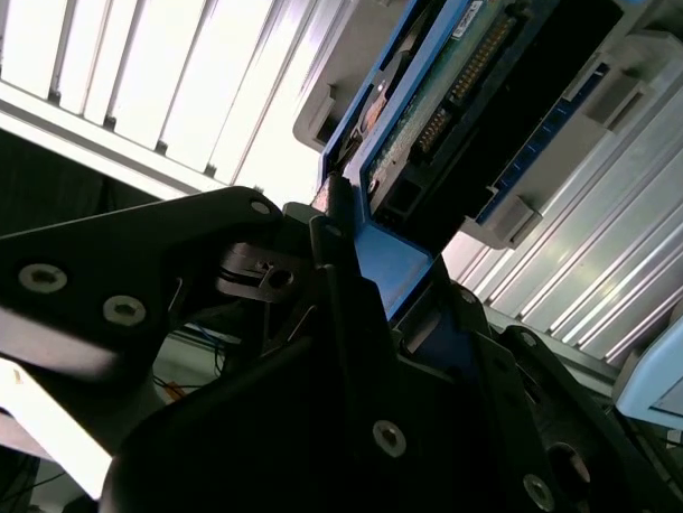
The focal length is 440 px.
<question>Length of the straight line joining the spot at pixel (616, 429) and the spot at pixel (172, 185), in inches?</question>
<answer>13.3 in.</answer>
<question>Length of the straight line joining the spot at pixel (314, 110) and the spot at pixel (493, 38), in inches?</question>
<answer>8.6 in.</answer>
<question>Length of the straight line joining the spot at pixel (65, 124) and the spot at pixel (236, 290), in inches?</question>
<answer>12.1 in.</answer>
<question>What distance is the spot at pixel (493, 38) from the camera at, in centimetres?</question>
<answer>11.2 cm.</answer>
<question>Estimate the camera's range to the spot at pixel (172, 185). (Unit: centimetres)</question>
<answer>35.6 cm.</answer>
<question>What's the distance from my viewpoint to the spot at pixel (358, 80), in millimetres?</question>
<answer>308 mm.</answer>
